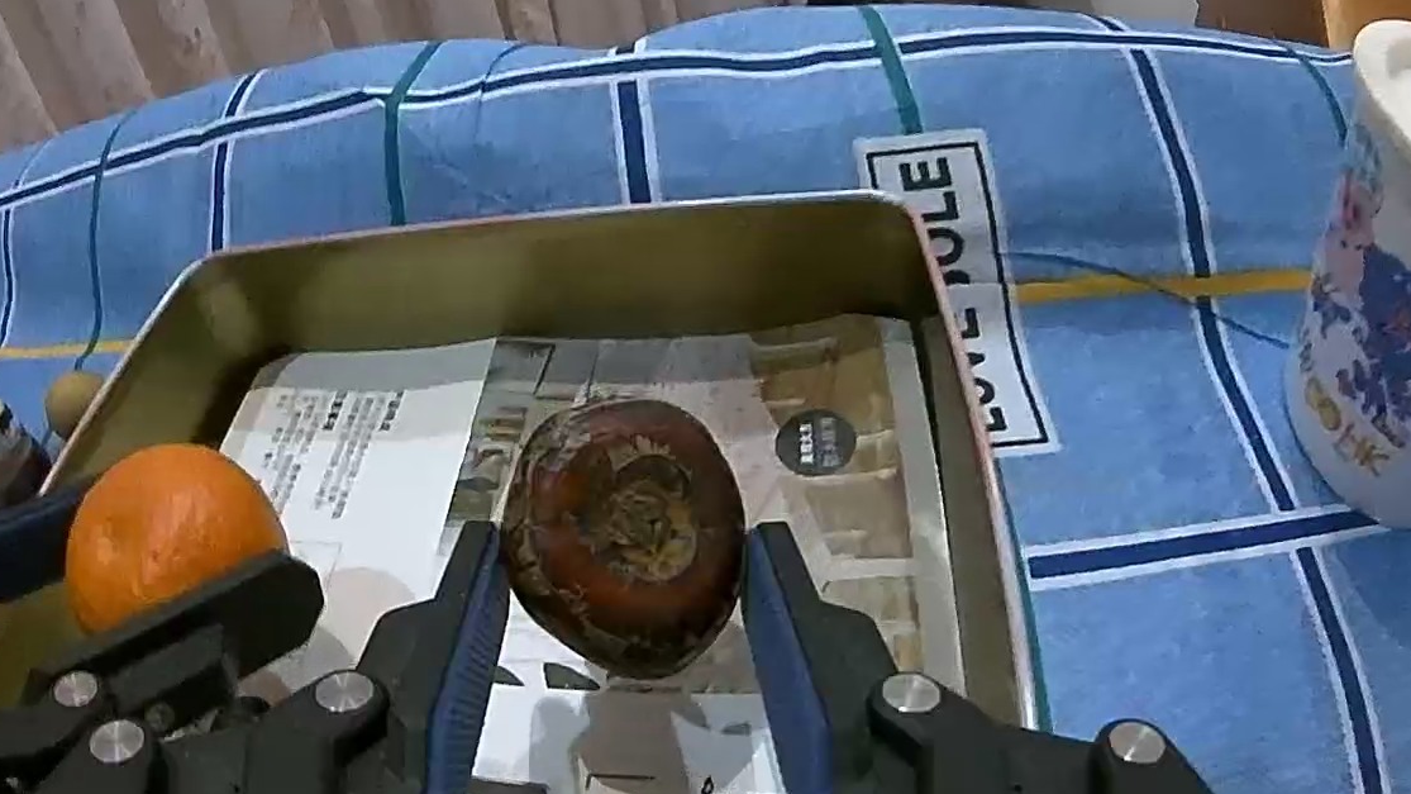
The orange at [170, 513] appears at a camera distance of 5 inches.
